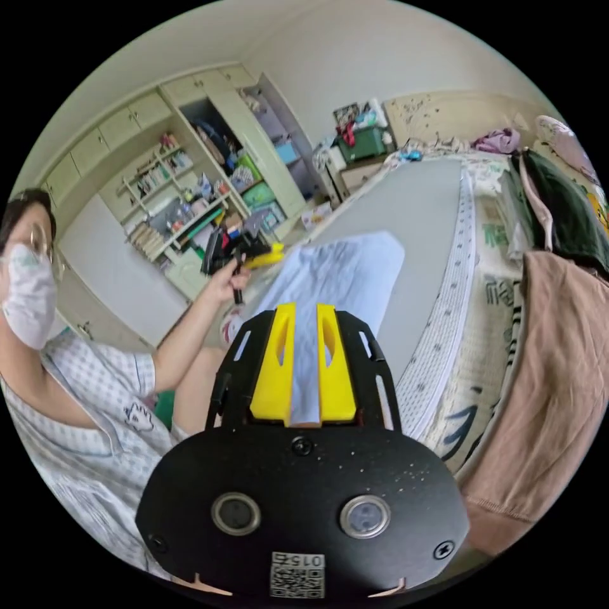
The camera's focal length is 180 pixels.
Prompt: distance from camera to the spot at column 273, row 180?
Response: around 220.1cm

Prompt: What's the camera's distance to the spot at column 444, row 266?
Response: around 30.1cm

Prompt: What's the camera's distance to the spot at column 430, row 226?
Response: around 40.0cm

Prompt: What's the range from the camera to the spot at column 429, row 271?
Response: around 31.2cm

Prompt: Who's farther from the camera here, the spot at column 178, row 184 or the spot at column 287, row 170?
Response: the spot at column 287, row 170

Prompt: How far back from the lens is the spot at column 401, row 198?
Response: around 61.2cm

